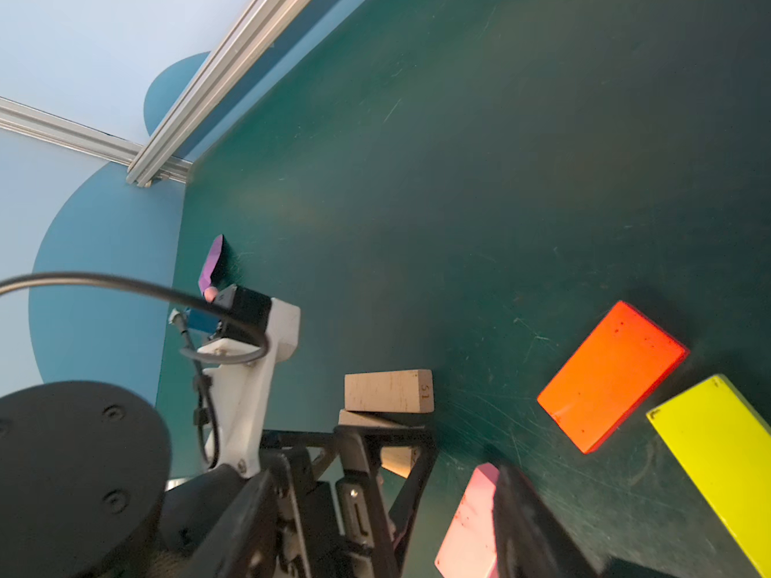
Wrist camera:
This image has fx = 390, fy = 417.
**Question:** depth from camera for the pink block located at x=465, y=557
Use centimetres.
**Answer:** 20.7

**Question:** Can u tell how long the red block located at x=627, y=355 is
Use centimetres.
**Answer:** 5.9

